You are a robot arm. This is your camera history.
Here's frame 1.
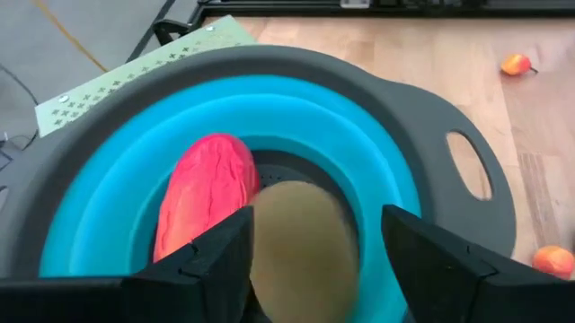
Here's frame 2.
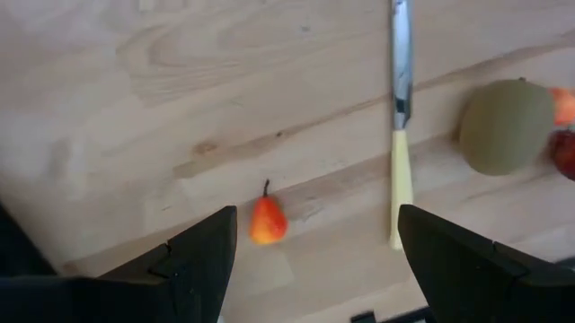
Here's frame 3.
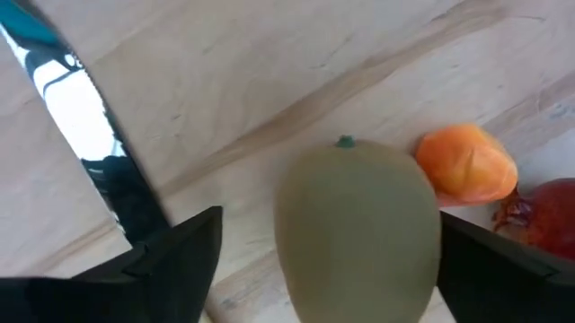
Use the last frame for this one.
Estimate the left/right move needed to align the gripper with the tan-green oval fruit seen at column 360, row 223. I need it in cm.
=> Right 0.9 cm
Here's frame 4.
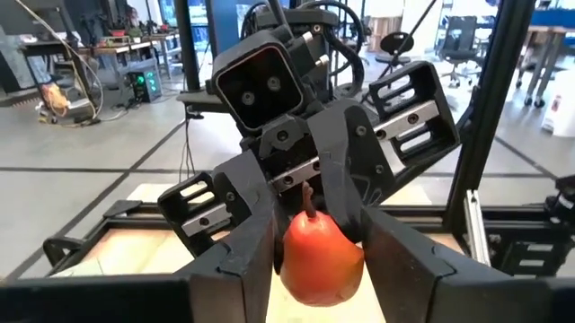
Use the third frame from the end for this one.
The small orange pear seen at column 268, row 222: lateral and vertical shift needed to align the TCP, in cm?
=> Left 2.7 cm; down 6.5 cm
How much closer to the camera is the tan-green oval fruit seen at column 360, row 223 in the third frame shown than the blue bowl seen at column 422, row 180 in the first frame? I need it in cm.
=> 4.8 cm
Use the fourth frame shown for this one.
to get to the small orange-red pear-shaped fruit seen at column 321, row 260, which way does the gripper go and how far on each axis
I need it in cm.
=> Right 0.0 cm; down 0.6 cm; back 1.9 cm
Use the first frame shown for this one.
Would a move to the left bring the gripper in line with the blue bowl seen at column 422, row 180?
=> No
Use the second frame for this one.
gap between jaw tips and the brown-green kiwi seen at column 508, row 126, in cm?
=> 17.4 cm
